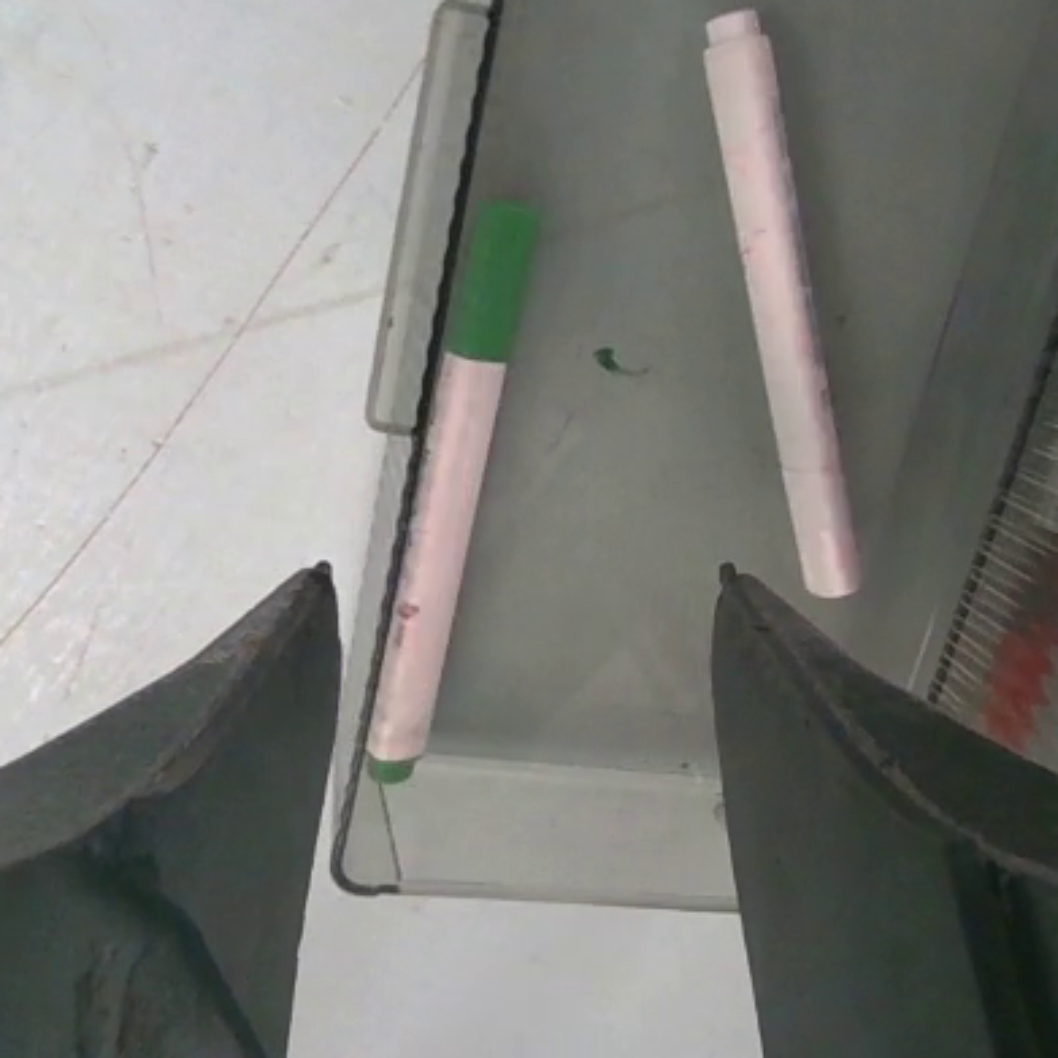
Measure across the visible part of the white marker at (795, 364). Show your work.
Real size: about 12.4 cm
Edge pixels: (729, 13), (839, 595)
Size in pixels = sqrt((839 - 729)^2 + (595 - 13)^2) = 592 px
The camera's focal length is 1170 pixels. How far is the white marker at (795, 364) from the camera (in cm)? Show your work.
Distance from the camera = focal length * real size / size in pixels = 1170 * 12.4 / 592 = 24.5 cm
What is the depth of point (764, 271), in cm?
23.7
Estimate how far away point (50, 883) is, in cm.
5.9
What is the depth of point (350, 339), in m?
0.24
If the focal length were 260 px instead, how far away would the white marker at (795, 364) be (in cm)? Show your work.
Distance from the camera = focal length * real size / size in pixels = 260 * 12.4 / 592 = 5.4 cm
